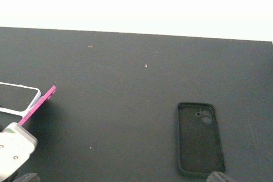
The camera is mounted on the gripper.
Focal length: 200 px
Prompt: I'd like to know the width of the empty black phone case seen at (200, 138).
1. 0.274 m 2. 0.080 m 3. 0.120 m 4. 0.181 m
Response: 2

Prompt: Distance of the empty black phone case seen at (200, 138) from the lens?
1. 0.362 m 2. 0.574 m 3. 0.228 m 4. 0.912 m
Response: 1

